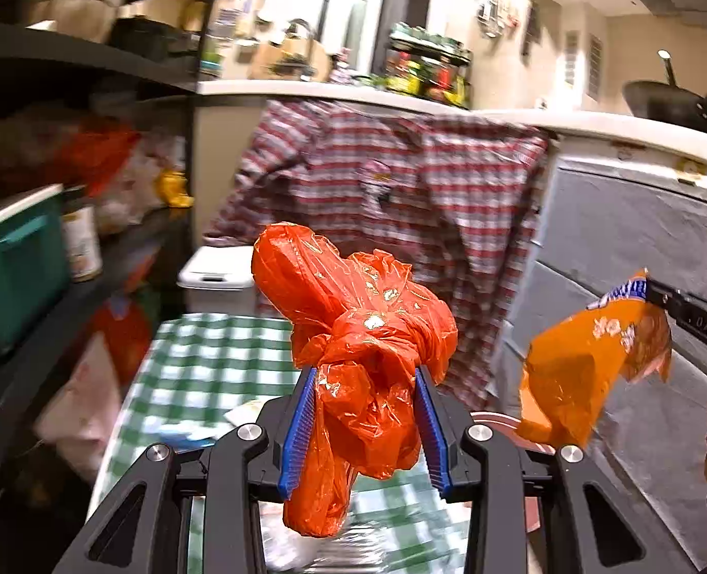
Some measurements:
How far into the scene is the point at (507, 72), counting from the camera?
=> 91.3 centimetres.
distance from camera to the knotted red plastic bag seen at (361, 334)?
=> 11.8 centimetres.
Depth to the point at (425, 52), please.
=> 110.2 centimetres.
